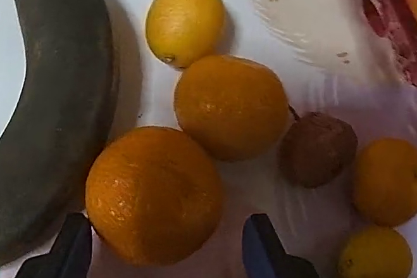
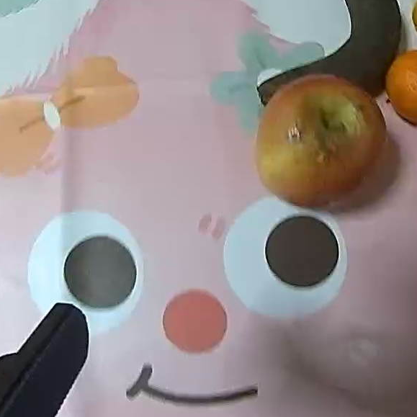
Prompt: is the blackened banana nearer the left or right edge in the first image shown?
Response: left

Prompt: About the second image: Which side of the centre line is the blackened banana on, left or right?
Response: right

